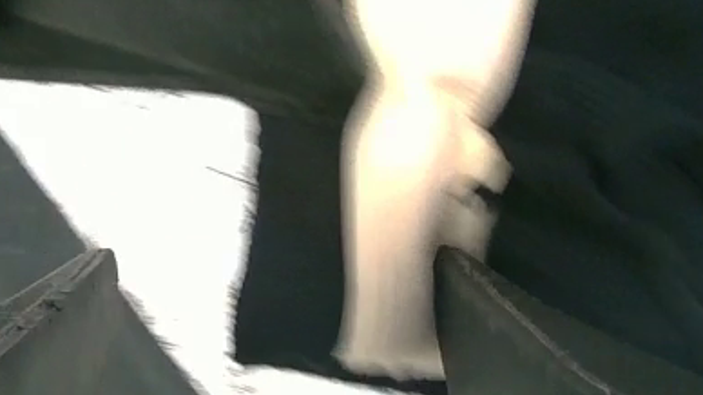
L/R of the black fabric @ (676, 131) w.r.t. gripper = right
